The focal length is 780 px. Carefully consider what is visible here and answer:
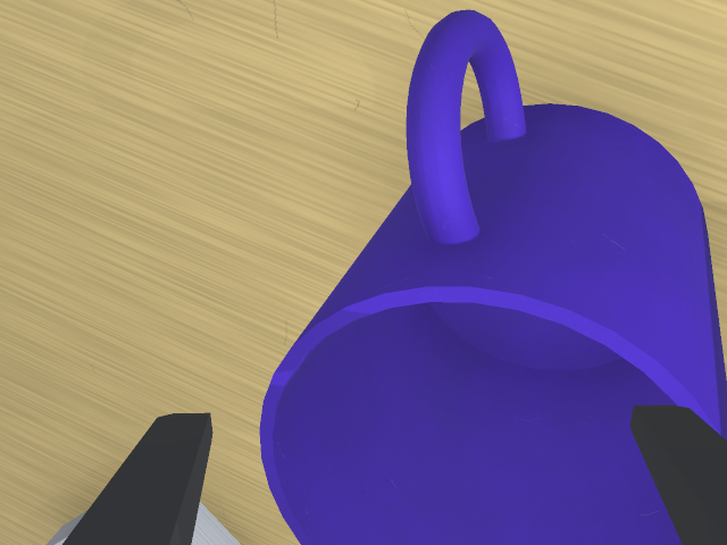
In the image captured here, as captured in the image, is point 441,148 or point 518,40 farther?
point 518,40

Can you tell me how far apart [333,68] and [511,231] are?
113 mm

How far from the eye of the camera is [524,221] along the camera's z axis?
154mm

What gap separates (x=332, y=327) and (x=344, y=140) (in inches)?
4.68

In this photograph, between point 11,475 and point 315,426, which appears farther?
point 11,475

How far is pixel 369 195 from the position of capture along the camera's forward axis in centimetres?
25.7

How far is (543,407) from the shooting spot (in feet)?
0.80

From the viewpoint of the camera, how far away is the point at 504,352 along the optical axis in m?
0.26

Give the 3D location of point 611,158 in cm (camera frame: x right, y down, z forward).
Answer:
(6.0, -2.8, 19.2)

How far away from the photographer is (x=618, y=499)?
0.19 metres

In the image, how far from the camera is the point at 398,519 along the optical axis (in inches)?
7.67

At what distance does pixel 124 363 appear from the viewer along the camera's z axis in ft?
1.08

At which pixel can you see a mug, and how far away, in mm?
(491,379), 254 mm

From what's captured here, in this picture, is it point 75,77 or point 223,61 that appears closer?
point 223,61

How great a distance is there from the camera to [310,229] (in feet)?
0.89

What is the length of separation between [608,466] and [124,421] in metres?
0.22

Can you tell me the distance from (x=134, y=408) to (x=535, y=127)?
8.70 inches

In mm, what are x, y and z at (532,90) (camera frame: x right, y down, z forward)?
(48, -52, 225)
